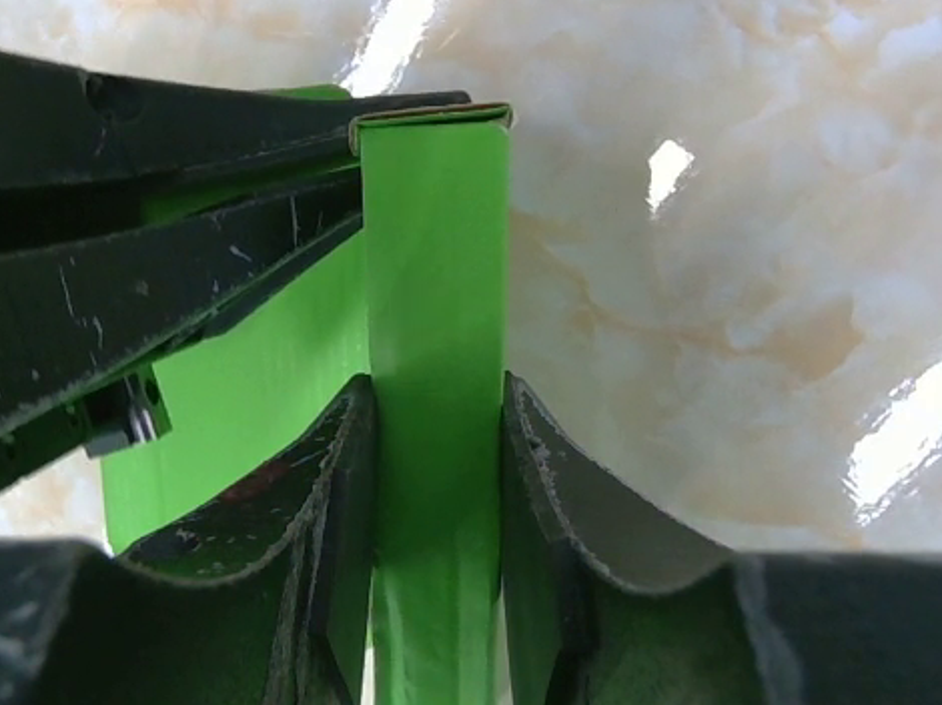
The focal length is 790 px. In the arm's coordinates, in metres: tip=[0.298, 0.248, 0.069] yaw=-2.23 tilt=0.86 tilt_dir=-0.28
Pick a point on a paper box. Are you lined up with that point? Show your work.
Paper box: pixel (437, 261)
Spot straight below the gripper: (527, 349)
Offset right in the picture ≈ 0.009 m, ignoring height (the point only appears left of the landing spot because of the viewpoint)
Offset up in the picture ≈ 0.026 m
Picture right, in the arm's axes = (cos(yaw), sin(yaw)) = (cos(-2.23), sin(-2.23)) = (-0.612, -0.790)
Picture up, in the arm's axes = (-sin(yaw), cos(yaw)) = (0.790, -0.612)
Move = offset right * picture right + offset up * picture up = 0.009 * (-0.612, -0.790) + 0.026 * (0.790, -0.612) = (0.015, -0.023) m
Target = tip + move = (0.298, 0.248) + (0.015, -0.023) = (0.313, 0.225) m
Distance to move = sqrt(0.015^2 + (-0.023)^2) = 0.027 m
Lined up (within 0.02 m)? 0.027 >= 0.02, so no
